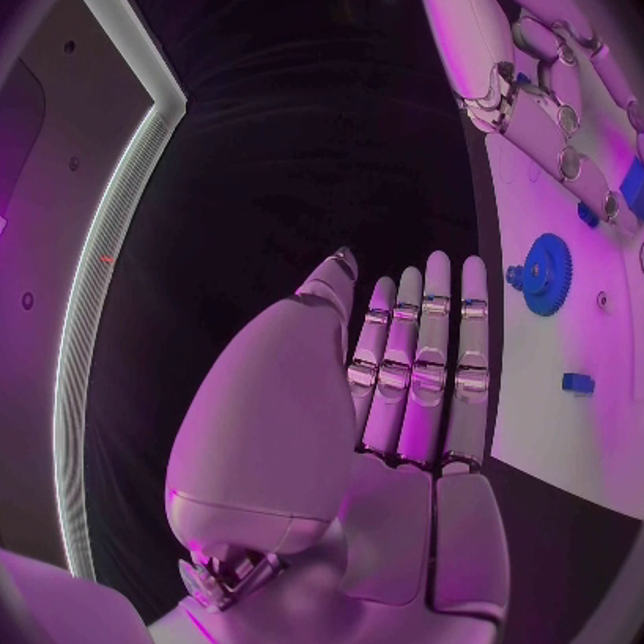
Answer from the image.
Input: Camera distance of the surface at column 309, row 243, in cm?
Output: 68.4 centimeters
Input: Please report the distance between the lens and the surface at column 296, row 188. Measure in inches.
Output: 28.9 inches
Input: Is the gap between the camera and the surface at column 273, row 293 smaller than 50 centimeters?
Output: No
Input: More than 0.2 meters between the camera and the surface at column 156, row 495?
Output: Yes
